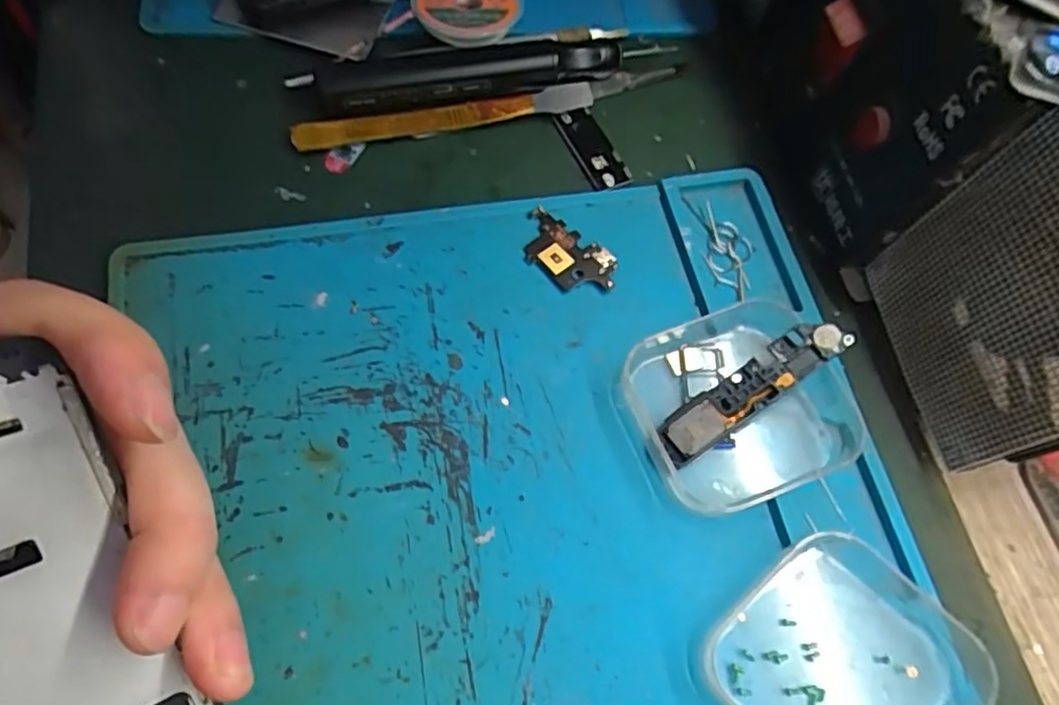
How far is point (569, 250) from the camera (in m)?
0.230
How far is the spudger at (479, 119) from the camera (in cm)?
25.3
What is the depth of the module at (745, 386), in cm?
20.4
